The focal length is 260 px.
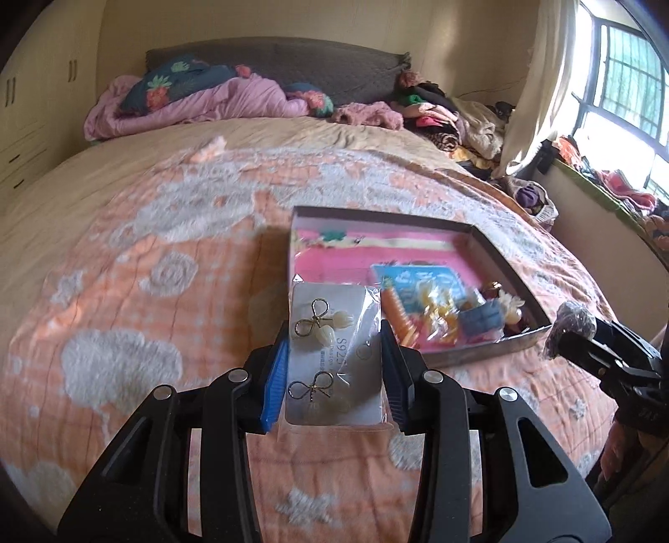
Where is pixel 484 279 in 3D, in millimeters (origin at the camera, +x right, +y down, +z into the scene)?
(221, 19, 332)

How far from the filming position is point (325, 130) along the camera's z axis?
1.008 meters

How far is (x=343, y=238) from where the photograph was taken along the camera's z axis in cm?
35.1

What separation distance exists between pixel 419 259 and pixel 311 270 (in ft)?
0.503

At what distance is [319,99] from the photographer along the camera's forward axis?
1245 millimetres

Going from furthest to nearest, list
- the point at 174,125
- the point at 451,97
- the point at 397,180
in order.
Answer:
the point at 451,97
the point at 174,125
the point at 397,180

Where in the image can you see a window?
(618, 83)

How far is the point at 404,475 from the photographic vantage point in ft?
0.455

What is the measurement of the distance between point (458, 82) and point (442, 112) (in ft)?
3.005

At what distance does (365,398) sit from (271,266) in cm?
21.5

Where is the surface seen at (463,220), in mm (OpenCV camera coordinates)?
(270, -95, 485)

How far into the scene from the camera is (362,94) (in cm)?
163.0

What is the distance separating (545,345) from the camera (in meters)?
0.242

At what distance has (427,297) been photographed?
261mm

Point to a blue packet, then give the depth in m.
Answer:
(423, 283), 0.278 m

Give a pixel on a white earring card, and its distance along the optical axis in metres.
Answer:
(334, 354), 0.101 metres

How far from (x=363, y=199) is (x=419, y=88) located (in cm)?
159.6

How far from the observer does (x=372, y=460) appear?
0.146 metres

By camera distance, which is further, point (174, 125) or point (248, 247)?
point (174, 125)

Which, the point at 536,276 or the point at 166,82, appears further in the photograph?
the point at 166,82

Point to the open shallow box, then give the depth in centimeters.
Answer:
[478, 237], 37.5 centimeters
